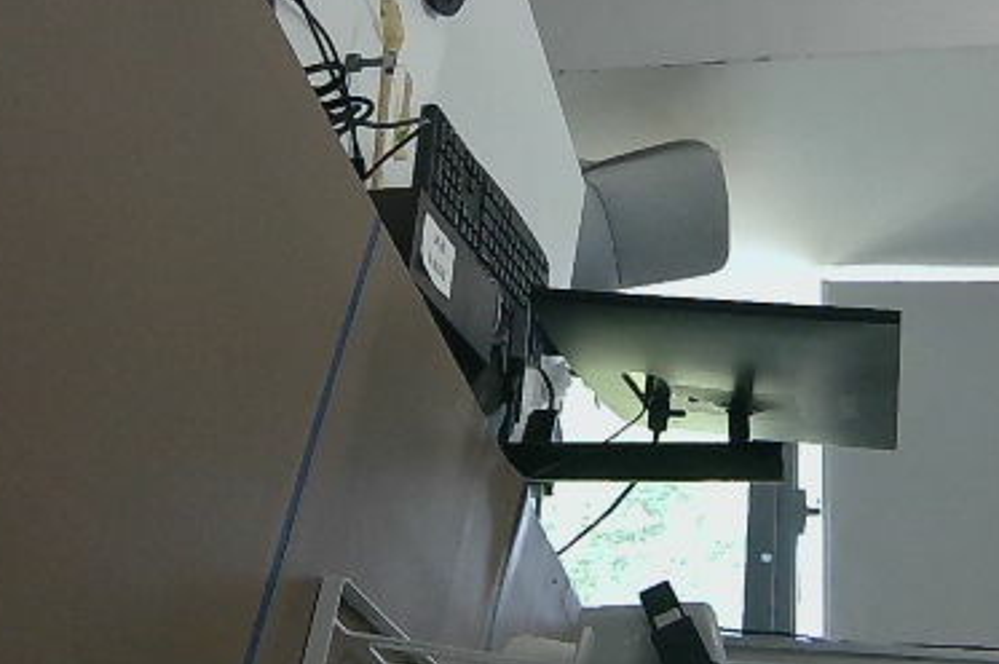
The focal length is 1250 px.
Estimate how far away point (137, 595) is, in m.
0.575
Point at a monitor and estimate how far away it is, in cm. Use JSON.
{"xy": [775, 373], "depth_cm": 116.7}
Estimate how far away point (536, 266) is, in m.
1.547
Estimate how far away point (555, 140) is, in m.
1.721
